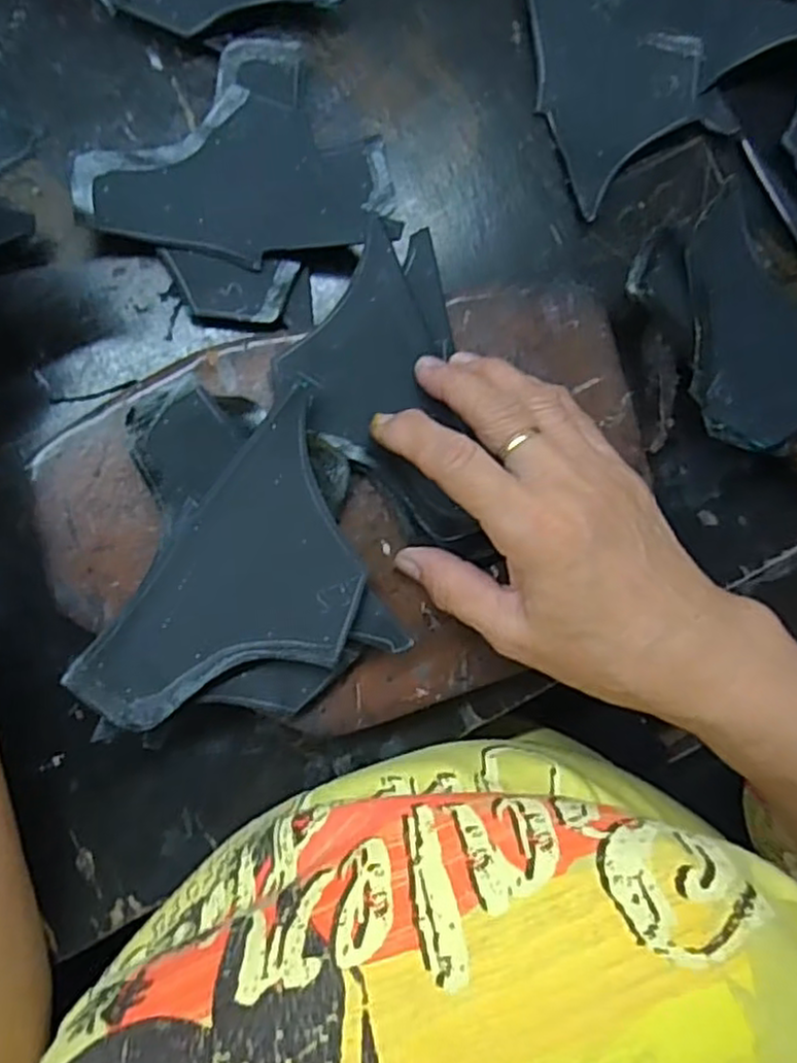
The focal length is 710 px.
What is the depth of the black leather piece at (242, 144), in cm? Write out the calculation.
Edge pixels: (72, 169), (387, 171)
True size ≈ 14.7 cm
Size in the image = √((387 − 72)² + (171 − 169)²) = 315 px
Depth = focal length × true size / size in the image = 710 × 14.7 / 315 = 33.1 cm
